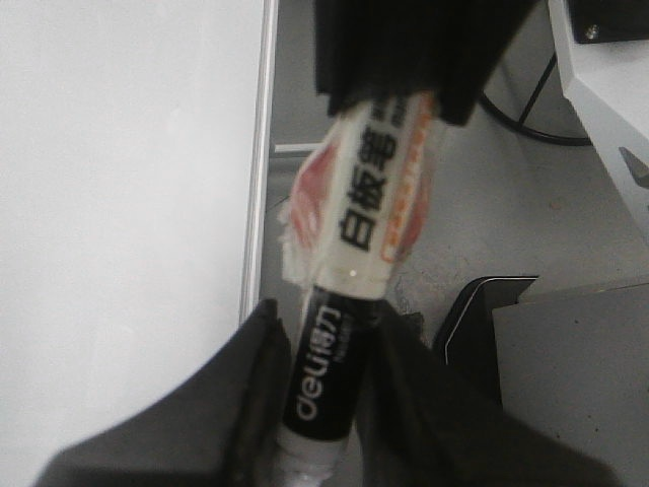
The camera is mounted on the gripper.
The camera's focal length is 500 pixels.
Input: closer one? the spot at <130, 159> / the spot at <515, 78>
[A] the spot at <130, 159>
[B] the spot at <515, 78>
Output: [A]
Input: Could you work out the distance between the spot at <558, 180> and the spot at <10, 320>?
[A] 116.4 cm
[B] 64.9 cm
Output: [A]
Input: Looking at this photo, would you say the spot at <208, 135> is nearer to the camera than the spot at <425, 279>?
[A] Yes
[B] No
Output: [A]
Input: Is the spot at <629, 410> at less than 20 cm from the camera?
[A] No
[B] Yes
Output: [A]
